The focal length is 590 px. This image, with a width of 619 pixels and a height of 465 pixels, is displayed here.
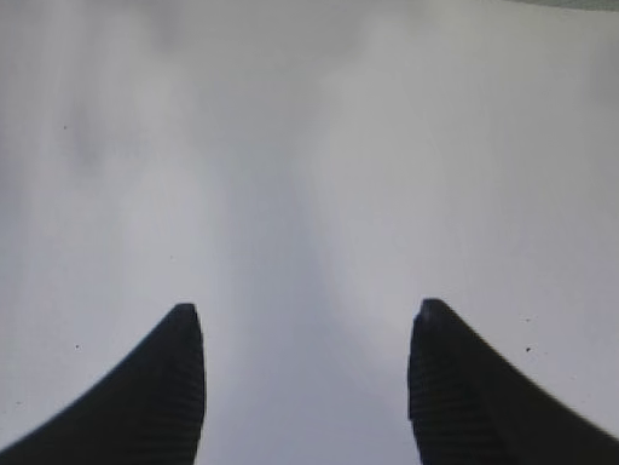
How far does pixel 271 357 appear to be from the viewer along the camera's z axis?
31.9cm

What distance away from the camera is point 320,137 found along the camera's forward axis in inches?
11.75

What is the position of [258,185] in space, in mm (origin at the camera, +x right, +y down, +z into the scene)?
(-26, -24, 304)

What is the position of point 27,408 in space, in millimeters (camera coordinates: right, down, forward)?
(-153, 95, 331)

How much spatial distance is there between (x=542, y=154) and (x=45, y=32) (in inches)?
10.13

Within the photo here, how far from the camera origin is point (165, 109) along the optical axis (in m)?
0.300

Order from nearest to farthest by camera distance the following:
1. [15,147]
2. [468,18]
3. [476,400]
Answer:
[476,400]
[468,18]
[15,147]

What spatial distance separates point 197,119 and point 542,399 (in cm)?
24.7

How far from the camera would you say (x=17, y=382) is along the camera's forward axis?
0.329 meters

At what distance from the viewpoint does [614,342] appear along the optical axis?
0.307m

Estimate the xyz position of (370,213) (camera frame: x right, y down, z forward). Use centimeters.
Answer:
(3.1, -1.0, 30.3)

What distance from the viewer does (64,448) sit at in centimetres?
7.2

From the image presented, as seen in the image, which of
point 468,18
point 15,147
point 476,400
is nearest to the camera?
point 476,400

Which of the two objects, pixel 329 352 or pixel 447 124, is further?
pixel 329 352

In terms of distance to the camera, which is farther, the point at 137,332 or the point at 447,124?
the point at 137,332

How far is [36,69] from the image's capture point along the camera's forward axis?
0.301 metres

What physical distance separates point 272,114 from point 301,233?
6.3 centimetres

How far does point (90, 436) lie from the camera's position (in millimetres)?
75

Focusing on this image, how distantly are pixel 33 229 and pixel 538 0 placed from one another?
270mm

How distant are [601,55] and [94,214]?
26.6 cm

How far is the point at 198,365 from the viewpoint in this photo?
0.114 metres

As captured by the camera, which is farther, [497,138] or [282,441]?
[282,441]

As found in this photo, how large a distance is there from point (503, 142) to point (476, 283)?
0.239 ft
